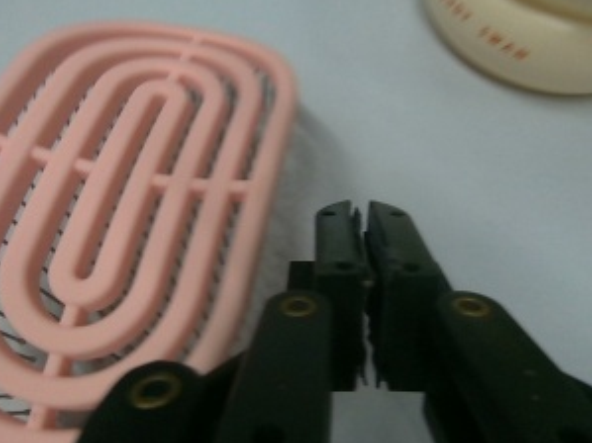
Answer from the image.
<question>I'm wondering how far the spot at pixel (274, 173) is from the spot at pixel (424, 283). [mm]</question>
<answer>44 mm</answer>
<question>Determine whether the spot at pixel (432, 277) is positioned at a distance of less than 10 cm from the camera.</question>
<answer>yes</answer>
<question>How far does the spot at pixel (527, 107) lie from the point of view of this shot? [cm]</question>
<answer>15.6 cm</answer>
